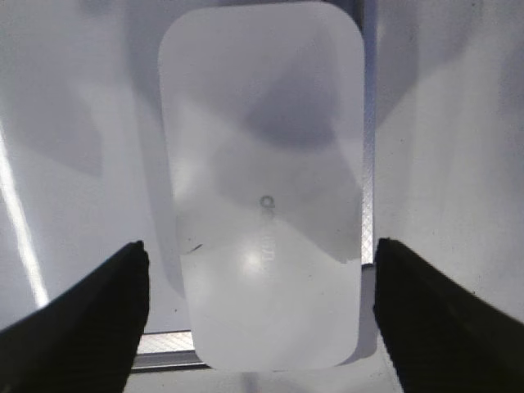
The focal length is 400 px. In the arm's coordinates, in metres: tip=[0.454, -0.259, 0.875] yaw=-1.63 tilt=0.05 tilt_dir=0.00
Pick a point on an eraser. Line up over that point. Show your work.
Eraser: pixel (263, 180)
Going straight down, the gripper lands at: (259, 243)
Error right in the image: about 0.001 m
Error up in the image: about 0.022 m
Image right, in the arm's axes = (cos(yaw), sin(yaw)) = (cos(-1.63), sin(-1.63)) = (-0.059, -0.998)
Image up, in the arm's axes = (-sin(yaw), cos(yaw)) = (0.998, -0.059)
Move = error right * image right + error up * image up = 0.001 * (-0.059, -0.998) + 0.022 * (0.998, -0.059) = (0.022, -0.002) m
Target = tip + move = (0.454, -0.259) + (0.022, -0.002) = (0.476, -0.261) m
Length of the move = sqrt(0.022^2 + (-0.002)^2) = 0.022 m
Lined up before the move (within 0.02 m)? 0.022 >= 0.02, so no
